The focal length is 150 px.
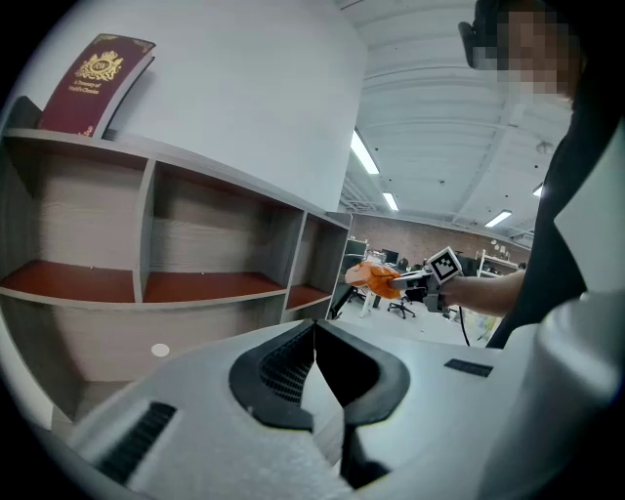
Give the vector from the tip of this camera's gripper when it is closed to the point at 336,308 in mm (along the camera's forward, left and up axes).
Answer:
(1102, -199, -476)

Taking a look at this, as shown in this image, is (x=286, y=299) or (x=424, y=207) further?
(x=424, y=207)

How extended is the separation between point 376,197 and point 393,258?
1.950 m

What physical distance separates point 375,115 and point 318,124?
5.704 ft

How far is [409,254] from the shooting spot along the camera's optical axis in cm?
422.4

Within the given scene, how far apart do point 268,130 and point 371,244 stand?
5017 mm

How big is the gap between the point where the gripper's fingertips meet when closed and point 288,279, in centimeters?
27.1

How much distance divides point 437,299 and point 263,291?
43.7 centimetres

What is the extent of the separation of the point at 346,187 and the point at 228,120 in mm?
3963

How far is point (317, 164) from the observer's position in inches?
20.97

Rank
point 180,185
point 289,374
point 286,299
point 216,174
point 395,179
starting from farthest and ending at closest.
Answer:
1. point 395,179
2. point 286,299
3. point 180,185
4. point 216,174
5. point 289,374

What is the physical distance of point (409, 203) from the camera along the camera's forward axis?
389.2 centimetres

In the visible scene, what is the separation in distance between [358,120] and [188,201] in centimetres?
232.2

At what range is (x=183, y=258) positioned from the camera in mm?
276

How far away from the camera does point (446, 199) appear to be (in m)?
2.819

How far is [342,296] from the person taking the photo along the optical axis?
47.32 inches

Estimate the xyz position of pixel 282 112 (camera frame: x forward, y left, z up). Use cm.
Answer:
(36.0, 9.2, 41.6)

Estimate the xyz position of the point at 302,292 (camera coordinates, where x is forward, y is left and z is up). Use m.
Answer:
(0.543, 0.038, -0.173)

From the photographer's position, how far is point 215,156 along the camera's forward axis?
27.5 cm

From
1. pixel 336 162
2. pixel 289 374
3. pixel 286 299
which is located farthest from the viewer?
pixel 336 162

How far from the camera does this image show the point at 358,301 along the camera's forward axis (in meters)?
3.236

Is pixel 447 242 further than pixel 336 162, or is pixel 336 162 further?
pixel 447 242

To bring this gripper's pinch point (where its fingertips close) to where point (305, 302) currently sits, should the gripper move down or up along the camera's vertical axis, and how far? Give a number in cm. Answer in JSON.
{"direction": "down", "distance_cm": 12.8}

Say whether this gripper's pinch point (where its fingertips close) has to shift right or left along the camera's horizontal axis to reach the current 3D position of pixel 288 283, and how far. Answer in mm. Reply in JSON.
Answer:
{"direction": "left", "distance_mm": 69}

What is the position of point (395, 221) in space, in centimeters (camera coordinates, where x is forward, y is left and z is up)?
(448.5, -276.7, 85.3)

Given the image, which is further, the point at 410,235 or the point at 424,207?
the point at 410,235

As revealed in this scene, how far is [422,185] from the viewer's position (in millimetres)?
2700
